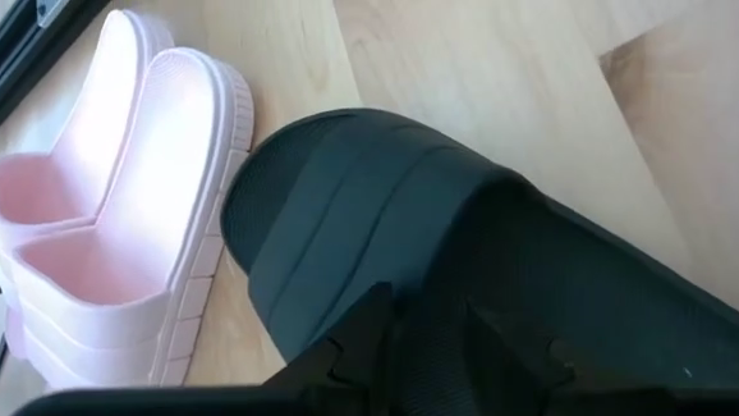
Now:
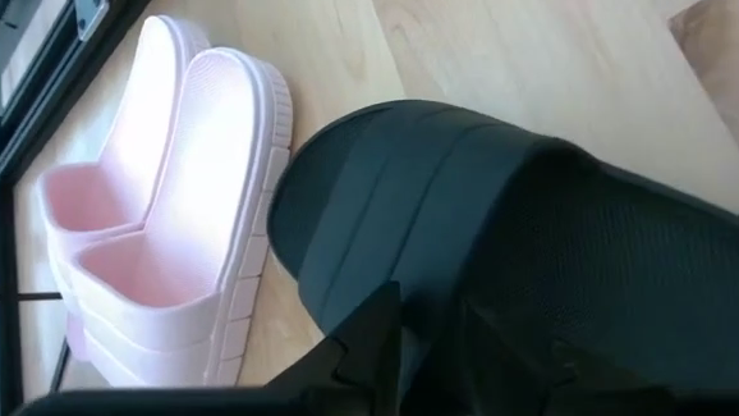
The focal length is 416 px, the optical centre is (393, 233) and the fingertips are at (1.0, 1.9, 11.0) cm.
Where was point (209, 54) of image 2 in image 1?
[171, 53]
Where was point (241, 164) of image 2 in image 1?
[198, 165]
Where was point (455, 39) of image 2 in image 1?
[412, 57]
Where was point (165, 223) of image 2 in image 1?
[118, 219]
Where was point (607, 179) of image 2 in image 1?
[551, 213]
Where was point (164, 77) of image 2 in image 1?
[124, 72]
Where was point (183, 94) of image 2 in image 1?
[143, 90]
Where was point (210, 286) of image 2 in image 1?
[160, 284]
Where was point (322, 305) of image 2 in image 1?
[272, 307]
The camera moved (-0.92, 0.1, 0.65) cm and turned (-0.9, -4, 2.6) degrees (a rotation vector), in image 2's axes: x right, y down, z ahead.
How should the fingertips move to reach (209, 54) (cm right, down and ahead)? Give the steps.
Same point in image 1: (171, 53)
Lens distortion: small
With the camera's turn undone = (171, 53) rotated by (0.9, 4, -2.6) degrees = (198, 61)
Parallax in x = 198 - 209 = -11 px
Pixels from centre = 198 - 393 = -195 px
Depth = (focal length * move right - pixels from centre * move ahead) / parallax = (416 * (-0.92) - (-195) * 0.65) / (-11) = (-382.72 - (-126.75)) / (-11) = -255.97 / (-11) = 23.3 cm
Right of the camera = (x - centre x) * depth / focal length = (209 - 393) * 23.3 / 416 = -10.3 cm
Down from the camera = (y - centre y) * depth / focal length = (54 - 233) * 23.3 / 416 = -10.0 cm
From the fingertips = (right, down, depth) - fingertips = (-10.3, -10.0, 23.3) - (1.0, 1.9, 11.0) = (-11.3, -11.9, 12.3) cm
Would closing now pinch that exact spot? no
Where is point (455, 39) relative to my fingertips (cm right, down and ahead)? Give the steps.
Same point in image 1: (412, 57)
Lens distortion: small
With the camera's turn undone = (412, 57) rotated by (0.9, 4, -2.6) degrees = (433, 47)
Parallax in x = 433 - 455 = -22 px
Pixels from centre = 433 - 393 = 40 px
Depth = (focal length * move right - pixels from centre * move ahead) / parallax = (416 * (-0.92) - 40 * 0.65) / (-22) = (-382.72 - 26) / (-22) = -408.72 / (-22) = 18.6 cm
Right of the camera = (x - centre x) * depth / focal length = (455 - 393) * 18.6 / 416 = 2.8 cm
Down from the camera = (y - centre y) * depth / focal length = (39 - 233) * 18.6 / 416 = -8.7 cm
From the fingertips = (right, down, depth) - fingertips = (2.8, -8.7, 18.6) - (1.0, 1.9, 11.0) = (1.8, -10.6, 7.6) cm
Would closing now pinch that exact spot? no
